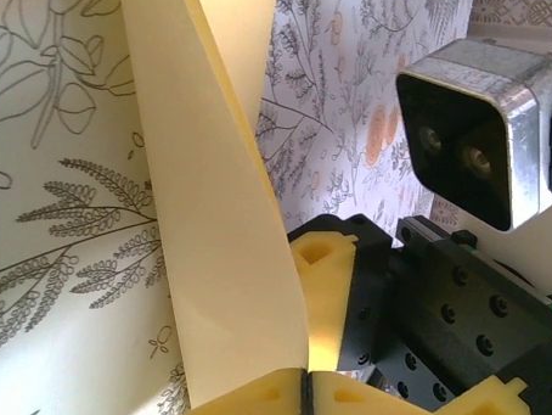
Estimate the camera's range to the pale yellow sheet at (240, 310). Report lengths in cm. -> Maybe 11.8 centimeters.
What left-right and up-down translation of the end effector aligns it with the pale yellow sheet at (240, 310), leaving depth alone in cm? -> About 1.6 centimeters left and 0.0 centimeters up.
